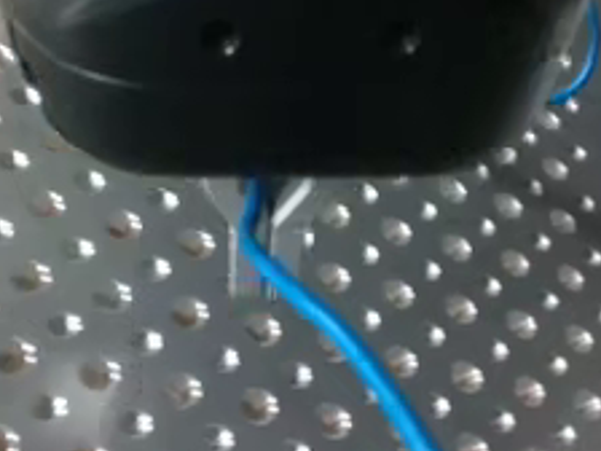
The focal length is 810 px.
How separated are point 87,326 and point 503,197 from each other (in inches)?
5.58

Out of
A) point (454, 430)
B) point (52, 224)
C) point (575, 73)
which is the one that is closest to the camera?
point (52, 224)

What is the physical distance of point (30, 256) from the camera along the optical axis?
0.624 feet

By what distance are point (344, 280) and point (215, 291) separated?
0.040 meters

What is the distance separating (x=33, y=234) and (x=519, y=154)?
0.535 ft

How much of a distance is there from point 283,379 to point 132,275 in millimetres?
46

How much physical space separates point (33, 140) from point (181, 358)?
6.8cm

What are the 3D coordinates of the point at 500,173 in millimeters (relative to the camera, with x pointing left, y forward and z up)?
(-64, 272, 17)

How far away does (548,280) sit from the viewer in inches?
10.21

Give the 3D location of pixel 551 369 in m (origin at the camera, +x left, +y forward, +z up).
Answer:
(-0.072, 0.246, -0.042)

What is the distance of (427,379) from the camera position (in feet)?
0.735

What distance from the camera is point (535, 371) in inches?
9.49

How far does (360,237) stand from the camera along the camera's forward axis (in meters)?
0.236

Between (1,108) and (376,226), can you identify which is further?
(376,226)

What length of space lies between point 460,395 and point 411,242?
0.045 m

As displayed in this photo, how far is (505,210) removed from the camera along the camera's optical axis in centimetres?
26.5

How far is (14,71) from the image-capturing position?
21.1 centimetres

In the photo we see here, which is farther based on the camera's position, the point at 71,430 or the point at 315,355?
the point at 315,355

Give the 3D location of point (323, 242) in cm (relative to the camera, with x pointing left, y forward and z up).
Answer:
(-0.6, 23.0, -0.5)

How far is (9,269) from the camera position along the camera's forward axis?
0.186 m

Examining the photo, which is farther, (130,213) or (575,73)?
(575,73)

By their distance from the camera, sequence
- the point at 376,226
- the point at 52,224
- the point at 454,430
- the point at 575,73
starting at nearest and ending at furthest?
the point at 52,224, the point at 454,430, the point at 376,226, the point at 575,73

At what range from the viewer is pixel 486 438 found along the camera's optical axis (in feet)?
0.734
